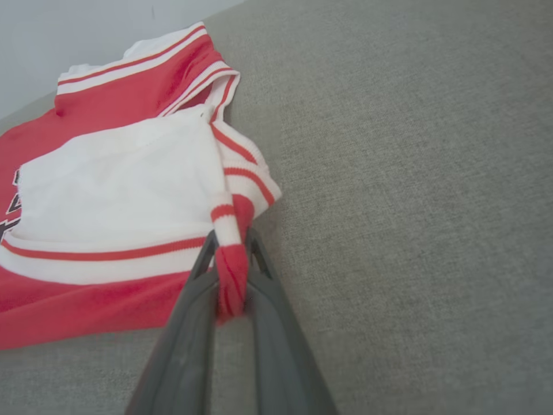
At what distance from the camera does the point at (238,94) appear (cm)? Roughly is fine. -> 19 centimeters
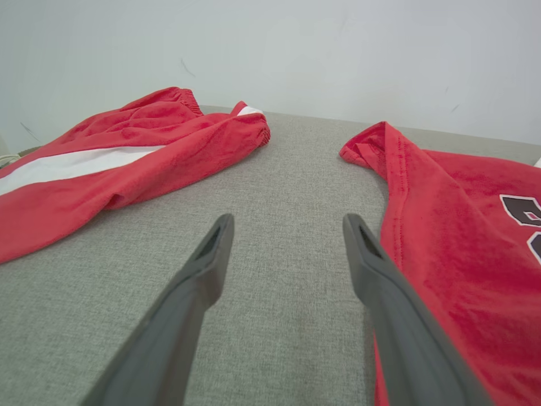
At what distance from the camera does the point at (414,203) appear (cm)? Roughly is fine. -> 20 centimeters
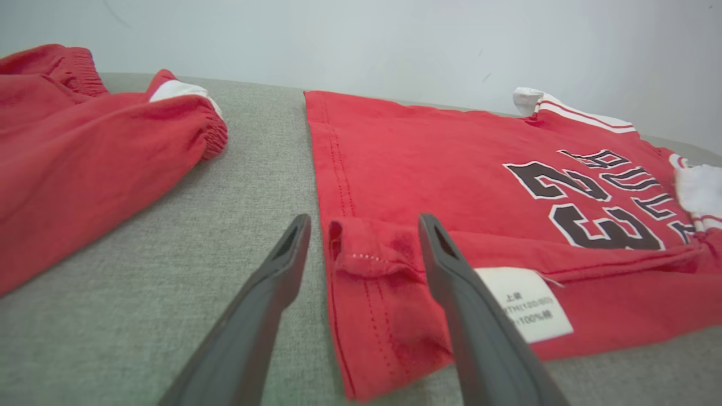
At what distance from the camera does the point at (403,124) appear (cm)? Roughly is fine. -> 23 centimeters
